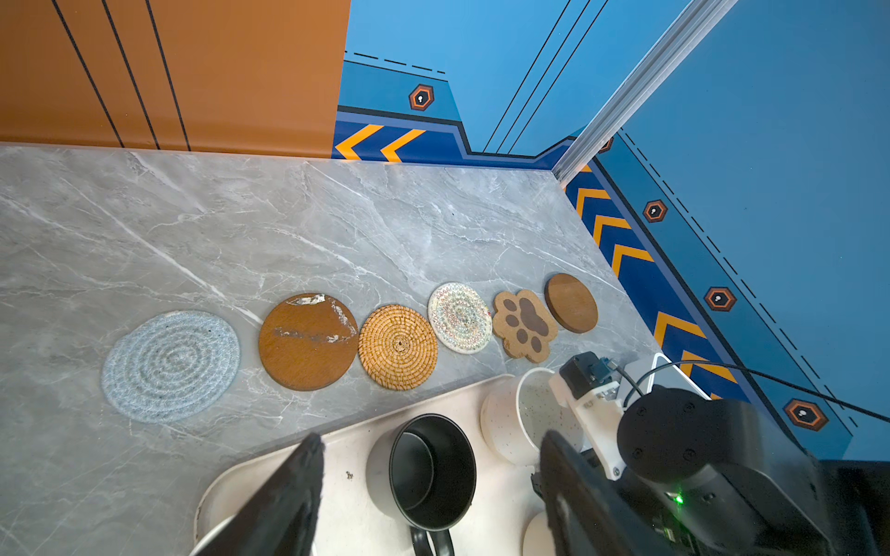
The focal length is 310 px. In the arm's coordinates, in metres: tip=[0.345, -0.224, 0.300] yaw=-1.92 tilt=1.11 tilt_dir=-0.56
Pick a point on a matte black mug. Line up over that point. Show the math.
Matte black mug: pixel (422, 460)
Spot straight below the gripper: (321, 489)
Gap right in the image: about 0.103 m
Gap up in the image: about 0.026 m
Image right, in the arm's axes = (cos(yaw), sin(yaw)) = (cos(-1.92), sin(-1.92)) = (-0.342, -0.940)
Image up, in the arm's axes = (-sin(yaw), cos(yaw)) = (0.940, -0.342)
Move = gap right * image right + gap up * image up = 0.103 * (-0.342, -0.940) + 0.026 * (0.940, -0.342) = (-0.011, -0.106) m
Target = tip + move = (0.345, -0.224) + (-0.011, -0.106) = (0.334, -0.330) m
Length of the move = sqrt((-0.011)^2 + (-0.106)^2) = 0.107 m
Lined up before moving (within 0.02 m)? 0.107 >= 0.02, so no
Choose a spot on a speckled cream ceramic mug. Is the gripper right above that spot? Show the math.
Speckled cream ceramic mug: pixel (511, 431)
Spot straight below the gripper: (321, 489)
Gap right in the image: about 0.175 m
Gap up in the image: about 0.046 m
Image right, in the arm's axes = (cos(yaw), sin(yaw)) = (cos(-1.92), sin(-1.92)) = (-0.342, -0.940)
Image up, in the arm's axes = (-sin(yaw), cos(yaw)) = (0.940, -0.342)
Move = gap right * image right + gap up * image up = 0.175 * (-0.342, -0.940) + 0.046 * (0.940, -0.342) = (-0.017, -0.180) m
Target = tip + move = (0.345, -0.224) + (-0.017, -0.180) = (0.328, -0.404) m
Length of the move = sqrt((-0.017)^2 + (-0.180)^2) = 0.181 m
Lined up (within 0.02 m)? 0.181 >= 0.02, so no
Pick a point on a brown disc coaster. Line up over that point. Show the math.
Brown disc coaster: pixel (310, 329)
Spot straight below the gripper: (321, 489)
Gap right in the image: about -0.042 m
Gap up in the image: about 0.150 m
Image right, in the arm's axes = (cos(yaw), sin(yaw)) = (cos(-1.92), sin(-1.92)) = (-0.342, -0.940)
Image up, in the arm's axes = (-sin(yaw), cos(yaw)) = (0.940, -0.342)
Move = gap right * image right + gap up * image up = -0.042 * (-0.342, -0.940) + 0.150 * (0.940, -0.342) = (0.155, -0.012) m
Target = tip + move = (0.345, -0.224) + (0.155, -0.012) = (0.500, -0.236) m
Length of the move = sqrt(0.155^2 + (-0.012)^2) = 0.155 m
Lined up before moving (within 0.02 m)? 0.155 >= 0.02, so no
